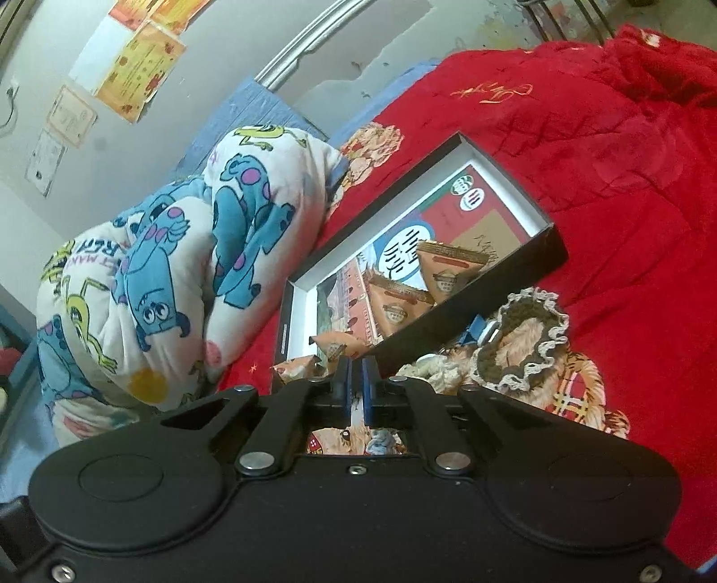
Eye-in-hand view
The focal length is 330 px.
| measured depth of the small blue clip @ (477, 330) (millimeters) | 231 |
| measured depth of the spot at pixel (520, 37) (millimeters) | 1044 |
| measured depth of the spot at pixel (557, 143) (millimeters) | 263 |
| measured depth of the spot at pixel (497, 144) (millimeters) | 348 |
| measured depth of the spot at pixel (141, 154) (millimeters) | 1081 |
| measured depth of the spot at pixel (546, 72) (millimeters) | 345 |
